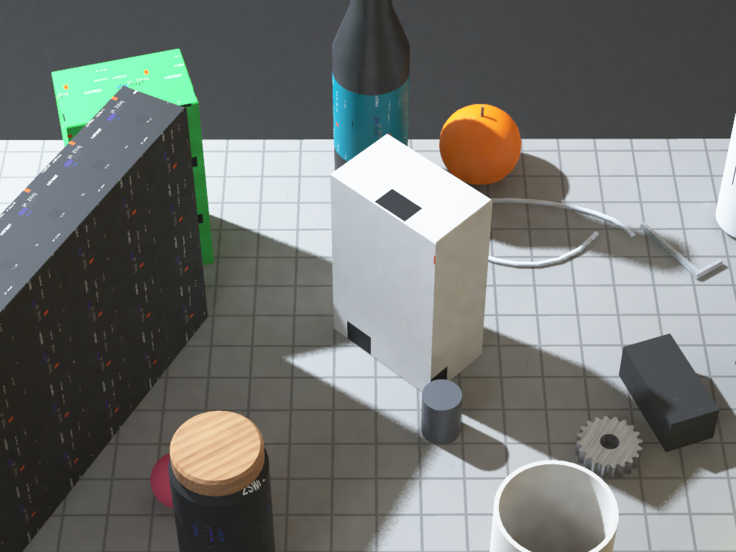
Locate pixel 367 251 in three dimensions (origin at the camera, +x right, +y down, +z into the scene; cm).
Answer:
(0.0, -1.7, 121.7)

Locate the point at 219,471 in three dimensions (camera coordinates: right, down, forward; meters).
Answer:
(-0.090, 0.118, 1.041)

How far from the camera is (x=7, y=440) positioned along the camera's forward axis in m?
1.101

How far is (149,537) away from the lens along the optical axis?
1183 mm

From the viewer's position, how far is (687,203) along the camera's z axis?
4.617 feet

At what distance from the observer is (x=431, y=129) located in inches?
95.02

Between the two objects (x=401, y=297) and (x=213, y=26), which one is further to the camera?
(x=213, y=26)

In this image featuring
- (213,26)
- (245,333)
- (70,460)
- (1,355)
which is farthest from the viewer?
(213,26)

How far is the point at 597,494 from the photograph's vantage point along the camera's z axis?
1084 millimetres

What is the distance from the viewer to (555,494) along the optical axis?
3.637 ft

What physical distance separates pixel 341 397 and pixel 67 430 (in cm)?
20.8

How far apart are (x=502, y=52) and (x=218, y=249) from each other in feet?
4.060

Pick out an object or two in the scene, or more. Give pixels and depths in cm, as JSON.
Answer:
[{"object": "cylinder", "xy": [441, 412], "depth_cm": 121.0}]

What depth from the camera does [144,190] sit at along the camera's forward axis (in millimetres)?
1154

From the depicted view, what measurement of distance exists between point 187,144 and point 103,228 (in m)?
0.103

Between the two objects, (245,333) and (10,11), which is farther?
(10,11)

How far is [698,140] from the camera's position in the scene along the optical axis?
57.48 inches

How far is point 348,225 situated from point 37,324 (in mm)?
244
